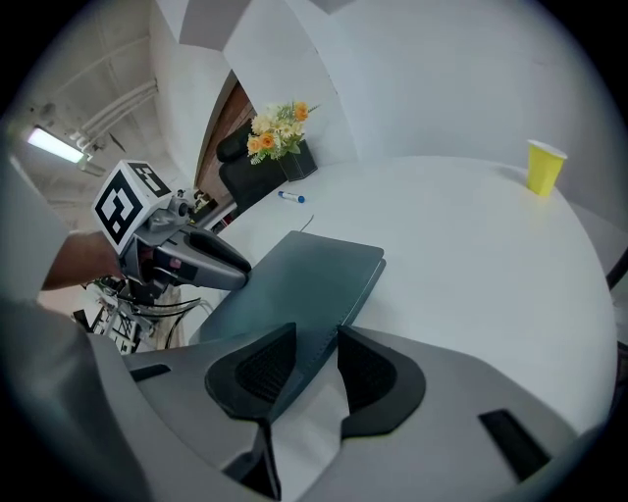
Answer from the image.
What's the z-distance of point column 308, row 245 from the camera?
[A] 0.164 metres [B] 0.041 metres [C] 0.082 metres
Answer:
A
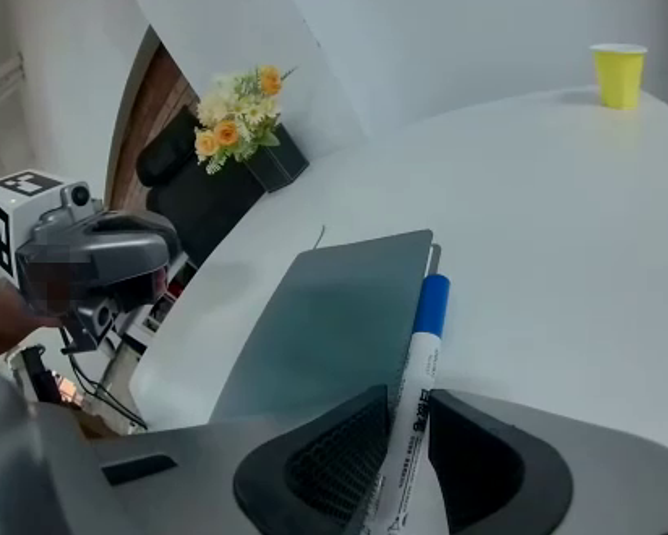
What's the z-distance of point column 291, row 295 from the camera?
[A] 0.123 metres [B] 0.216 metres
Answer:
B
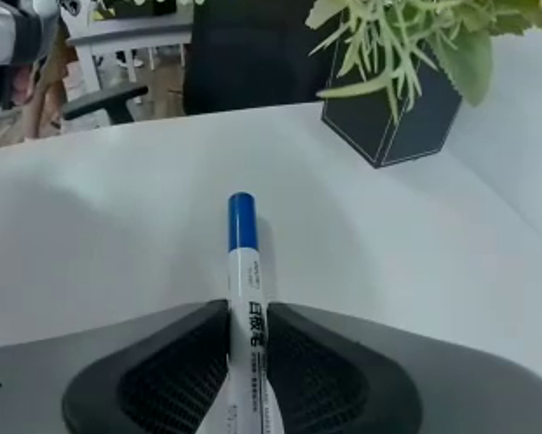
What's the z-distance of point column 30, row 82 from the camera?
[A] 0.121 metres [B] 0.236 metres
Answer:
A
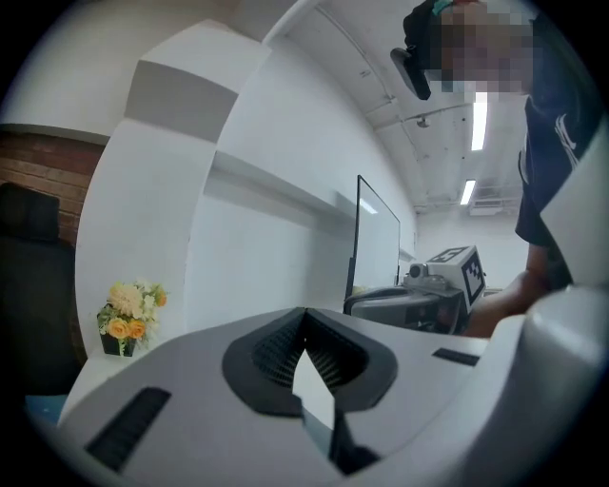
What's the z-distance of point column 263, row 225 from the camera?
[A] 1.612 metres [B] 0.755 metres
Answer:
B
